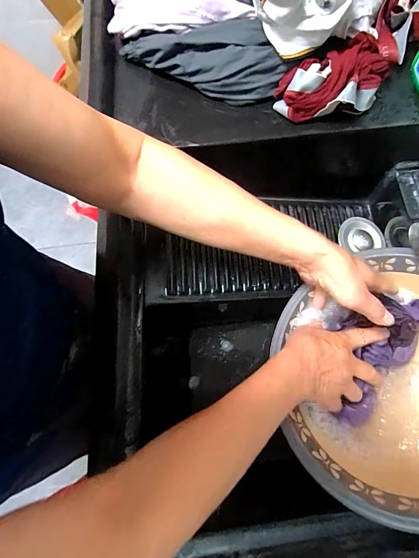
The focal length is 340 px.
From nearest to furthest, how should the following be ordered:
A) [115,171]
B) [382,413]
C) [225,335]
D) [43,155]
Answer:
[43,155] < [115,171] < [382,413] < [225,335]

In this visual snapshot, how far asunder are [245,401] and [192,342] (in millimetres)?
290

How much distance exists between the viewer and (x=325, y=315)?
489 millimetres

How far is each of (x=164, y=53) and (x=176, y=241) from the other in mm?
247

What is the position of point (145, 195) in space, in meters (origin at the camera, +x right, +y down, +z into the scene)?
(-0.060, -0.090, 0.351)

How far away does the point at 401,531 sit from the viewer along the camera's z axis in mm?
363

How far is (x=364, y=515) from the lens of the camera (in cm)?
37.1

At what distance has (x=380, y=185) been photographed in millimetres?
522

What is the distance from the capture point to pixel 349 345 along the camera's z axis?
17.24 inches

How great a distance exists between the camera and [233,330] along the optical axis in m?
0.63

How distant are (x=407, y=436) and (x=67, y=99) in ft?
1.80

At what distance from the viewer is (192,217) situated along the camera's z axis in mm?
362

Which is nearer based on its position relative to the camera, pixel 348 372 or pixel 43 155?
pixel 43 155

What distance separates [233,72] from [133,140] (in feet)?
0.59

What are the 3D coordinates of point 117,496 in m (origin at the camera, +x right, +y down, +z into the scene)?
(-0.063, 0.158, 0.289)

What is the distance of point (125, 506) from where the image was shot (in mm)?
282

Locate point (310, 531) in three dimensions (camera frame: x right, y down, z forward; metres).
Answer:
(0.115, 0.266, 0.385)

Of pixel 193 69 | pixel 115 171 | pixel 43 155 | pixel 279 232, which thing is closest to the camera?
pixel 43 155

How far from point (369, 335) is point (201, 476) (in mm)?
288

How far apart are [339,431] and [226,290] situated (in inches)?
9.64

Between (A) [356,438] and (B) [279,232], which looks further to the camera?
(A) [356,438]

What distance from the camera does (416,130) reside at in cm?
41.4

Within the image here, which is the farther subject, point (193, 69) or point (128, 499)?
point (193, 69)
